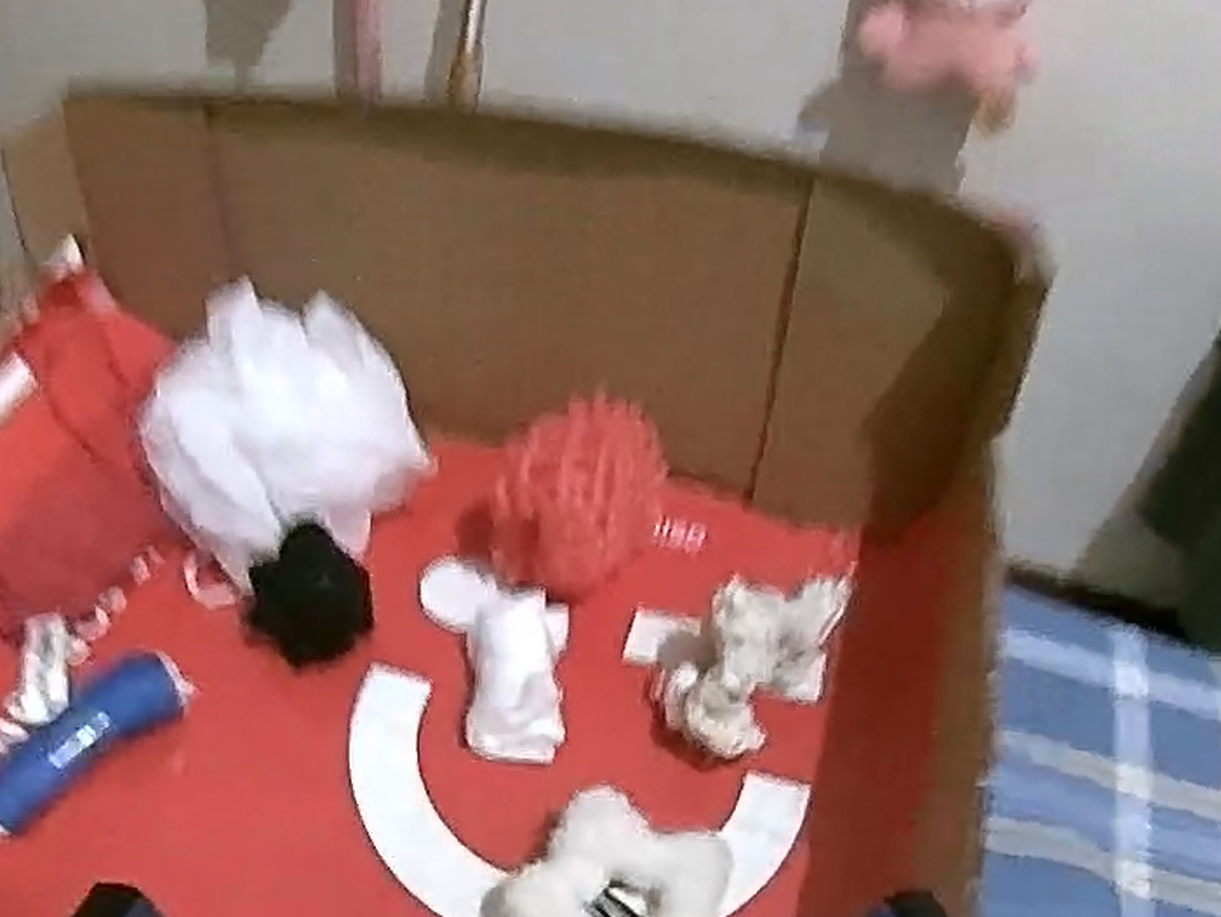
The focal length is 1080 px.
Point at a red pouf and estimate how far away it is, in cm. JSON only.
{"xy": [574, 510], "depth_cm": 32.0}
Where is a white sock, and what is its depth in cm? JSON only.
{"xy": [513, 676], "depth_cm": 30.9}
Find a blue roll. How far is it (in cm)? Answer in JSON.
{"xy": [79, 756], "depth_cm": 29.7}
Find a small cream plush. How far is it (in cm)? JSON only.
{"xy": [738, 656], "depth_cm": 29.7}
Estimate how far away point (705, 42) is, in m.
1.03
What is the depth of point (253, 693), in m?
0.33
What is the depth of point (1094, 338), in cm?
108.8
